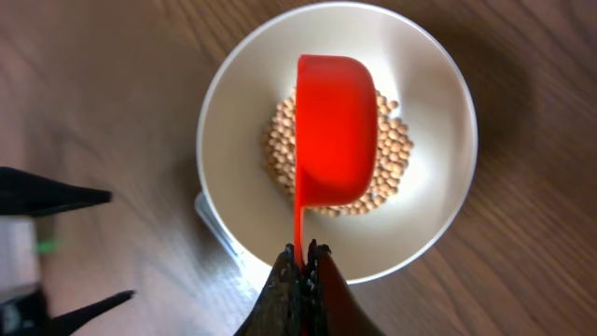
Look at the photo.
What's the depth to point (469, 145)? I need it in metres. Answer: 0.154
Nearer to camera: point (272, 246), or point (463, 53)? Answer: point (272, 246)
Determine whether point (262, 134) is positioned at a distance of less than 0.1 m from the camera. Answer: No
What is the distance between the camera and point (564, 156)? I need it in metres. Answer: 0.225
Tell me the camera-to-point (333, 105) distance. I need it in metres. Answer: 0.094
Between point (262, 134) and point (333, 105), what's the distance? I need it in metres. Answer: 0.161
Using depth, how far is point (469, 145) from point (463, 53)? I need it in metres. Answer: 0.135
